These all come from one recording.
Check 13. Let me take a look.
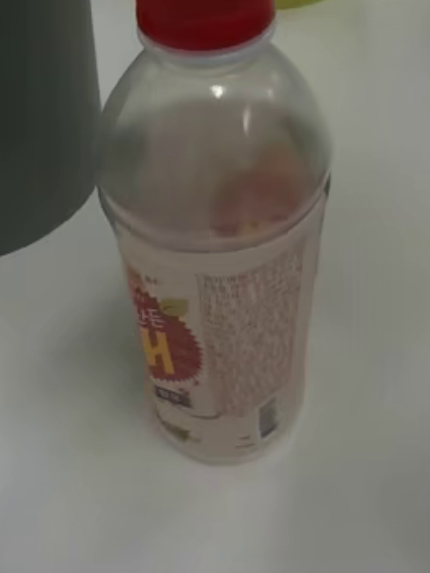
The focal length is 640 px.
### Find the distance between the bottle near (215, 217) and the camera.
~0.160 m

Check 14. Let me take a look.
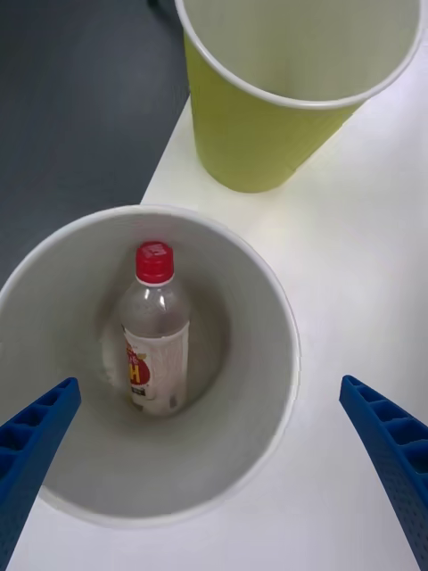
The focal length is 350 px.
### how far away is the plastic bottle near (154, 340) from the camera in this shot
~0.313 m

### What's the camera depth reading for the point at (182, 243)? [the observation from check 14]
~0.296 m

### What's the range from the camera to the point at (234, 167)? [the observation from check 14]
~0.420 m

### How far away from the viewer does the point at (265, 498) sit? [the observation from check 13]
~0.268 m

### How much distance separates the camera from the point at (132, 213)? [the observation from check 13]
~0.166 m

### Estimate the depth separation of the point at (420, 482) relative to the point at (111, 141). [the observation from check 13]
~0.104 m

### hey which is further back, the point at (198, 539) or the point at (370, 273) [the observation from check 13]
the point at (370, 273)

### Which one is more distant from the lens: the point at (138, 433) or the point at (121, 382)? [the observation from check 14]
the point at (121, 382)

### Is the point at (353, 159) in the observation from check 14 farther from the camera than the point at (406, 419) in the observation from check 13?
yes

